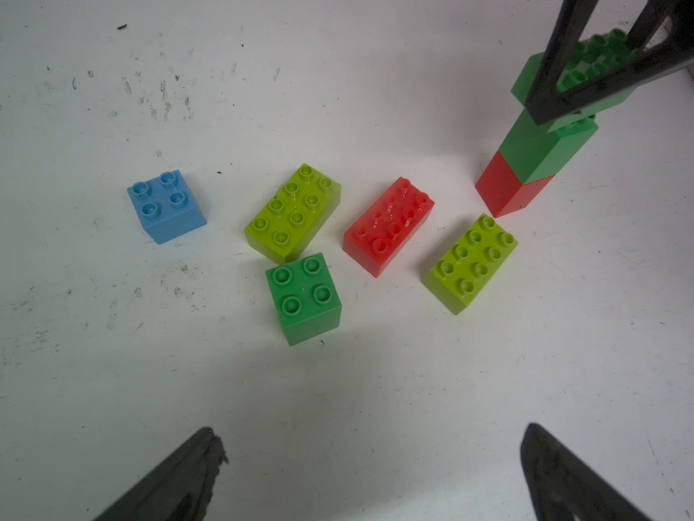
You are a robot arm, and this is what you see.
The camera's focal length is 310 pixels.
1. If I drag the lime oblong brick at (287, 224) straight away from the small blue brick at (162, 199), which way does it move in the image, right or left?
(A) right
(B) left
(A) right
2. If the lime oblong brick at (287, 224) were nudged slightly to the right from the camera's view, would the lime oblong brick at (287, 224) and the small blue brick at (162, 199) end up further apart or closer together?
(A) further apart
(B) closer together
(A) further apart
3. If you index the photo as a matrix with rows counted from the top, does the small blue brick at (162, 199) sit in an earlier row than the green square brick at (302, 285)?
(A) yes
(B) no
(A) yes
